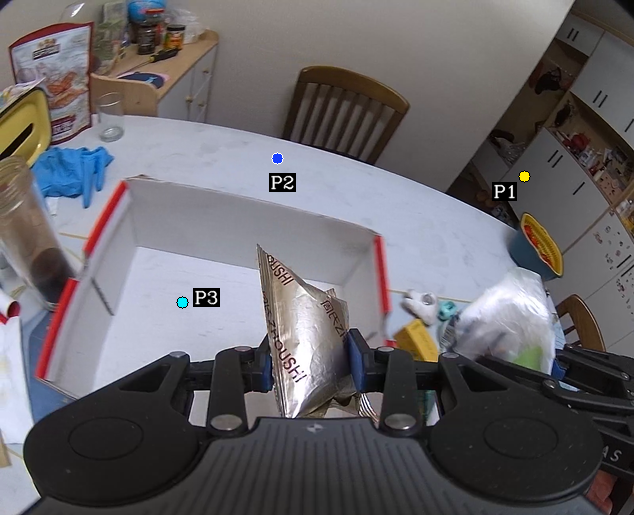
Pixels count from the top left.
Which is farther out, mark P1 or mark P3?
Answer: mark P1
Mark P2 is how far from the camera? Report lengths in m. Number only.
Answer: 0.511
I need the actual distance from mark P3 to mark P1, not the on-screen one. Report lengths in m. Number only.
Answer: 2.786
